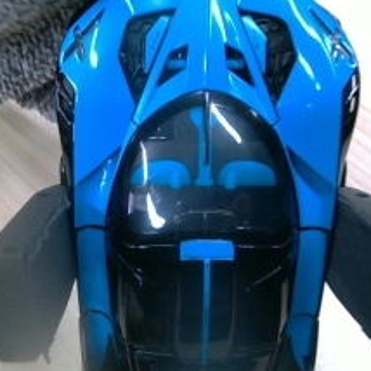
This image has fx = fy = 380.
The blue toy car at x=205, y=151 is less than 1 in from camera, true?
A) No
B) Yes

A

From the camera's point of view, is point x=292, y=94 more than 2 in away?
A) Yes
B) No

A

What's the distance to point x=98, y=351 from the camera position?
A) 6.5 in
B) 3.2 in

B

